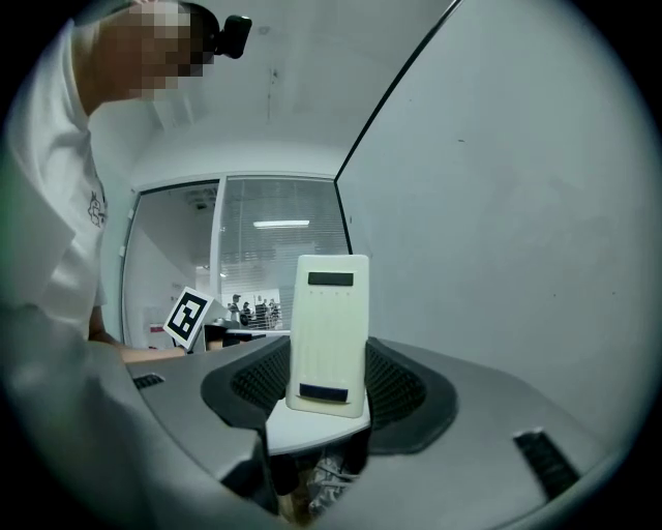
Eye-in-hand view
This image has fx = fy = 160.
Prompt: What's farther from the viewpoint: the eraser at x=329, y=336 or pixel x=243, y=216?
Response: Pixel x=243, y=216.

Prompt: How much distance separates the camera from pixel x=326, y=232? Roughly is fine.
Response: 127 centimeters.

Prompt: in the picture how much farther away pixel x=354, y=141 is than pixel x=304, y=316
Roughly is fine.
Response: 155 centimeters.

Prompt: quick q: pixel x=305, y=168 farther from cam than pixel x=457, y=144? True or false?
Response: True.

